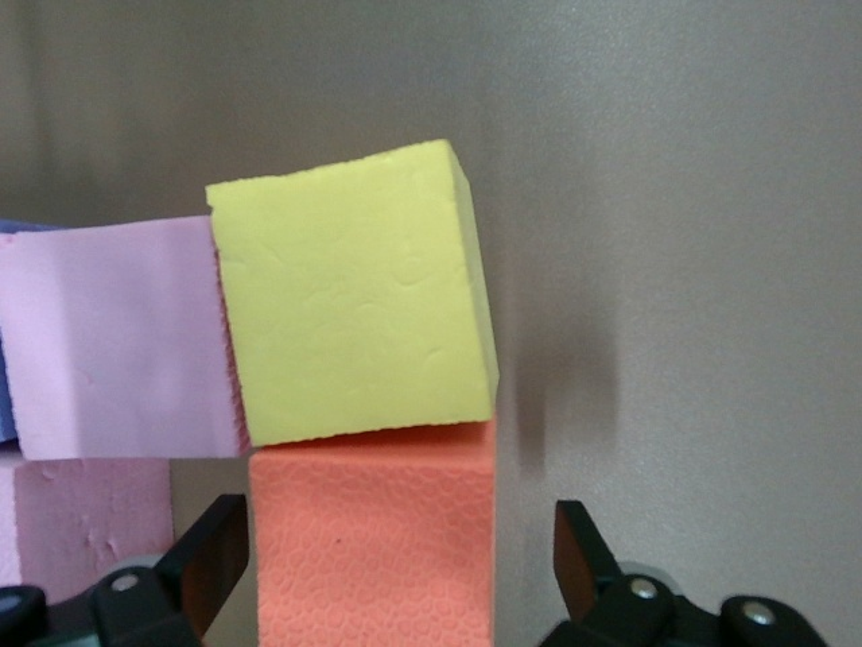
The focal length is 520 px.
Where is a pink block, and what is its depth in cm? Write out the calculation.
Location: (375, 522)
Edge pixels: (256, 535), (492, 535)
Size in the image = 492 − 256 = 236 px
Real size ≈ 5.5 cm
Depth = focal length × real size ÷ size in the image = 520 × 5.5 ÷ 236 = 12.1 cm
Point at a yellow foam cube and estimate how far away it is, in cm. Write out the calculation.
Location: (352, 262)
Edge pixels: (333, 165), (379, 428)
Size in the image = √((379 − 333)² + (428 − 165)²) = 267 px
Real size ≈ 6.0 cm
Depth = focal length × real size ÷ size in the image = 520 × 6.0 ÷ 267 = 11.7 cm
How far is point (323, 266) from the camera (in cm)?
11.9
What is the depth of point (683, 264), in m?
0.164
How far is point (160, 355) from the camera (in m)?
0.126
